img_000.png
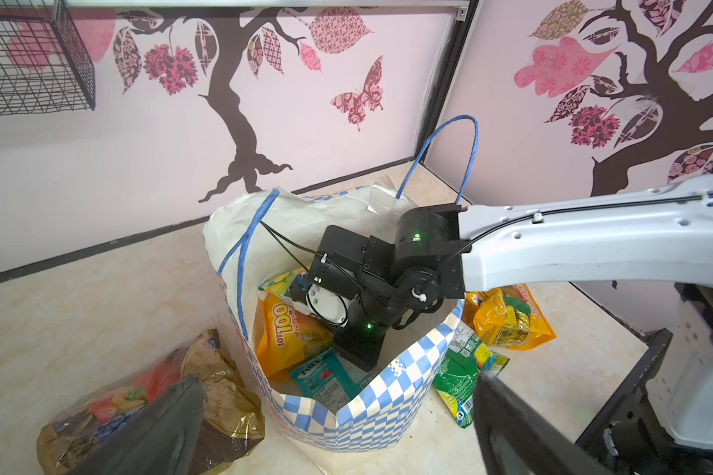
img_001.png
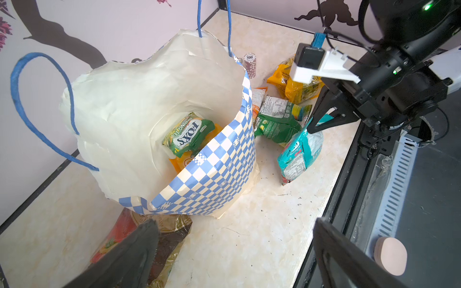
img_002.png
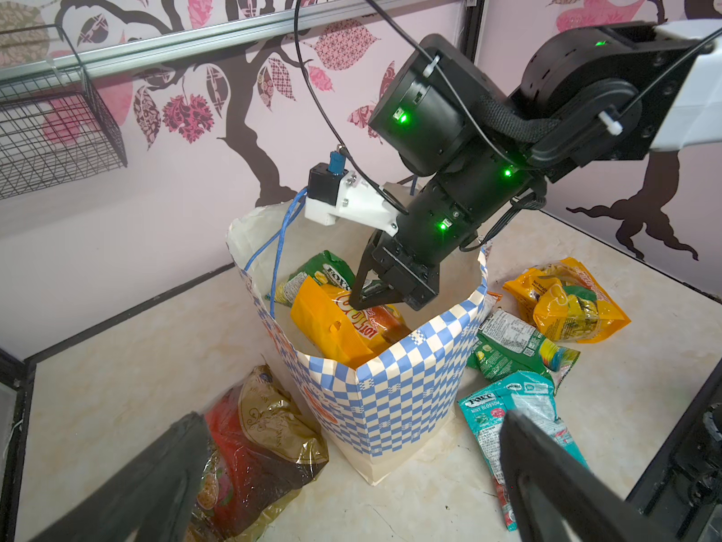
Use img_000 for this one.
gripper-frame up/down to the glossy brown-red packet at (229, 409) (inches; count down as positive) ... 11
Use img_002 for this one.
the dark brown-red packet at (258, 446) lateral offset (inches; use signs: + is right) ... -4
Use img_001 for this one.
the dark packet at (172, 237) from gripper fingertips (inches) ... 12
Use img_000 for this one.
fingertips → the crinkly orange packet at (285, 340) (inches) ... 15
